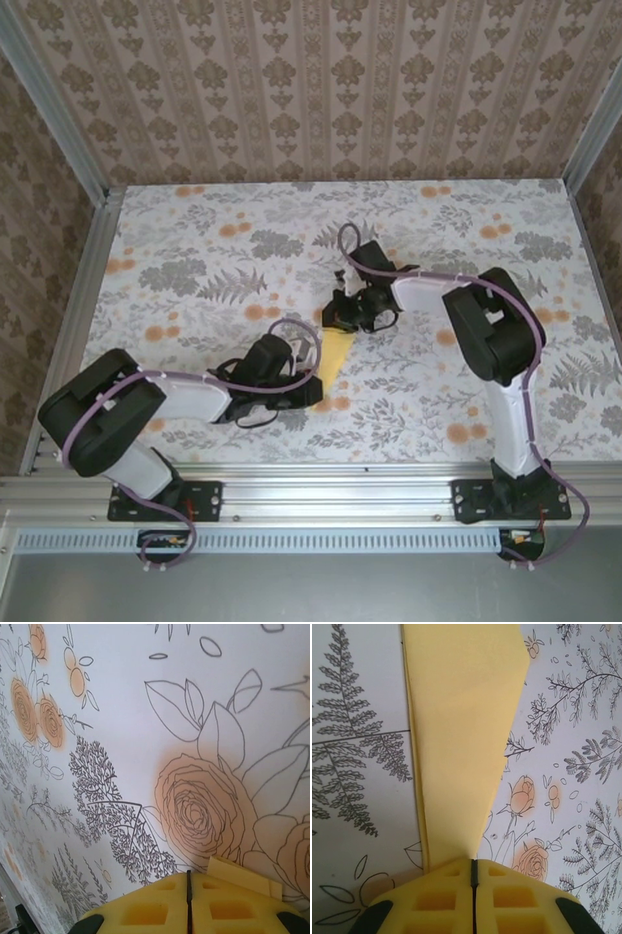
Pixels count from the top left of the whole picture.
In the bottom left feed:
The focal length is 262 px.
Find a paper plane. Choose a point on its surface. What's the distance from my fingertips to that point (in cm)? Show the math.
Where the fingertips would meet: at (189, 883), depth ≈ 9.3 cm
Paper plane: at (238, 872), depth ≈ 7.6 cm
Ahead = object depth - fingertip depth = 7.6 - 9.3 = -1.7 cm
Right of the fingertips ≈ 1.4 cm
Down from the fingertips ≈ -1.0 cm
Distance = √(ahead² + right² + down²) = √((-1.7)² + 1.4² + (-1.0)²) = 2.4 cm
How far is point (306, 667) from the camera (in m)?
0.050
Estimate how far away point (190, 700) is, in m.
0.072
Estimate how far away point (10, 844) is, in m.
0.350
